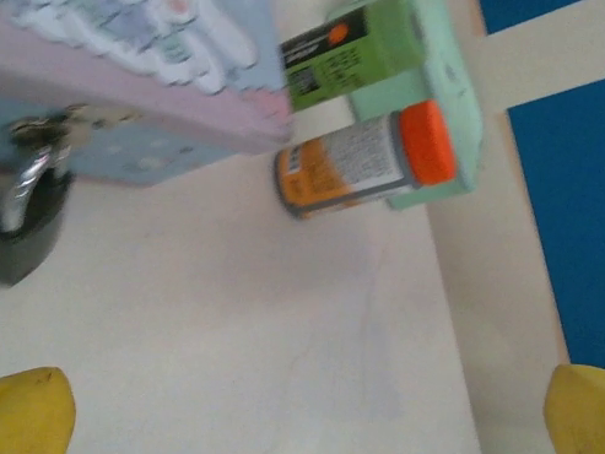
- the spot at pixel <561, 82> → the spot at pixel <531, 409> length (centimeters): 44.7
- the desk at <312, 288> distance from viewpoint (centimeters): 33.8
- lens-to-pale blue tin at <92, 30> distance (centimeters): 11.4
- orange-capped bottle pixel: <355, 158>
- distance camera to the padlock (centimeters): 13.8
